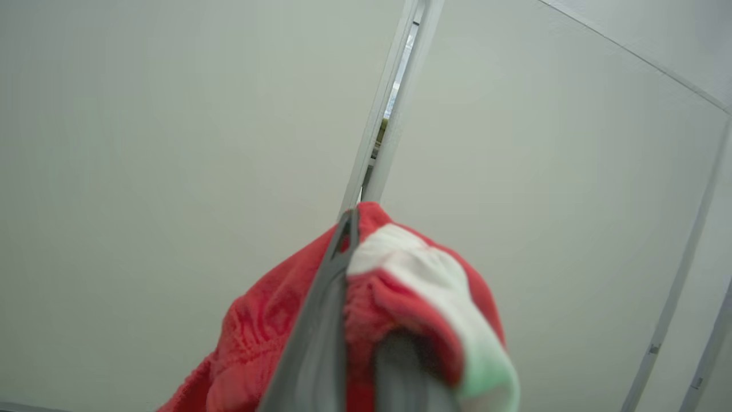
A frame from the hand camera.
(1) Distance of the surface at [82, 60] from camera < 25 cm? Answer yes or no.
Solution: No.
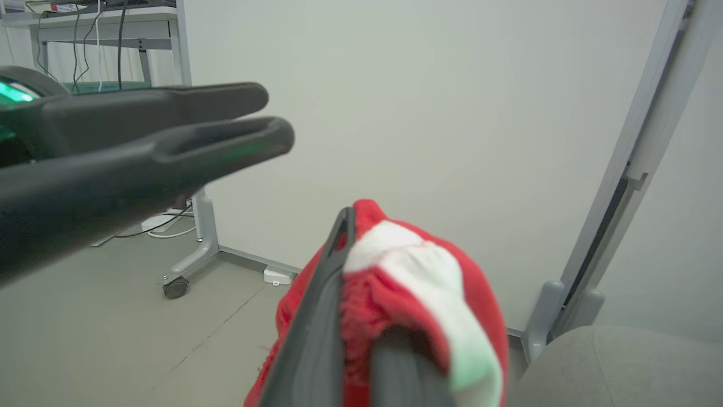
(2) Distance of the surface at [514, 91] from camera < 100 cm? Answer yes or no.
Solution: Yes.
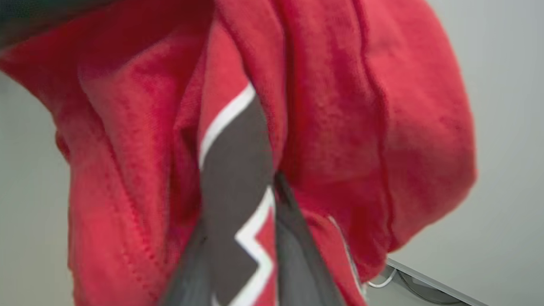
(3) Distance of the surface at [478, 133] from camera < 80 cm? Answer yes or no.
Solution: Yes.
